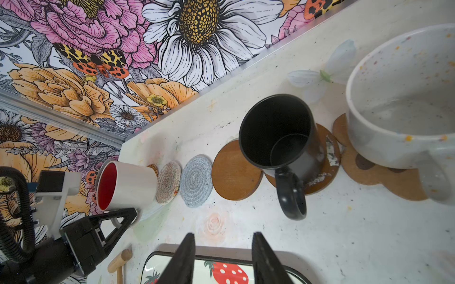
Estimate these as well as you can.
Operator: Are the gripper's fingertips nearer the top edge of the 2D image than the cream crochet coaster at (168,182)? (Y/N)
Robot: N
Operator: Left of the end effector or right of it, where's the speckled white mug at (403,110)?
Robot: right
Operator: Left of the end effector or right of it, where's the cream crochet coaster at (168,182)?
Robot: left
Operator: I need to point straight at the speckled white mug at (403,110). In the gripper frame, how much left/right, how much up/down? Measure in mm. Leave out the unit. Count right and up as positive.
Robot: 206, 45
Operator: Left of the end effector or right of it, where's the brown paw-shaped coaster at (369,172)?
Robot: right
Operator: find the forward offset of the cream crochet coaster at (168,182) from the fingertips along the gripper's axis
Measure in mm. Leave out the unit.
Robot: 273
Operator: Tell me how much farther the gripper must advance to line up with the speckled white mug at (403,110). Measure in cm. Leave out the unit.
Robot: 11.6
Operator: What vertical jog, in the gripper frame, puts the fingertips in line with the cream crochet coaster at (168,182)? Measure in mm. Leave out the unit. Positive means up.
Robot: -169
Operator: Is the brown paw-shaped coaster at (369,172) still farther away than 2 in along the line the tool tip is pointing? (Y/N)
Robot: Y
